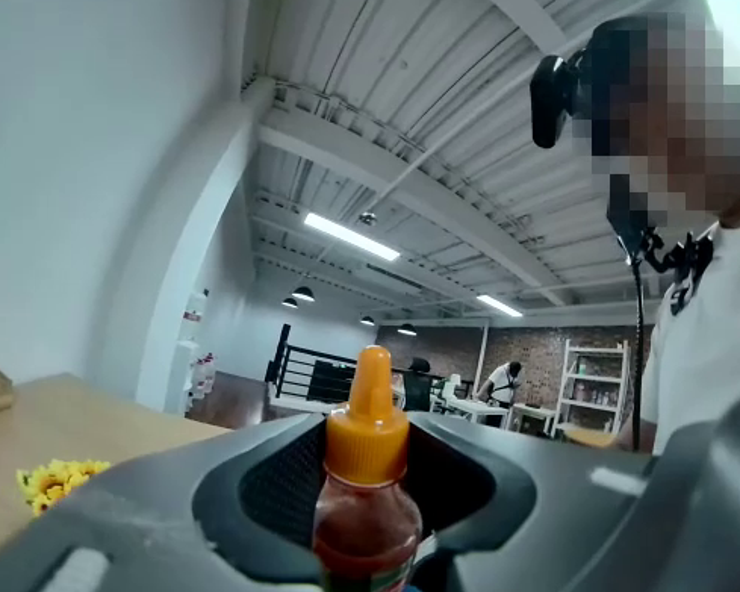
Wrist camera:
Q: Distance of point (413,100) from camera < 8 ft? Answer yes or no.
A: yes
Q: Distance of point (400,273) from camera < 30 ft? Answer yes or no.
A: yes
Q: Distance of point (200,318) from camera < 10 ft? Answer yes or no.
A: yes
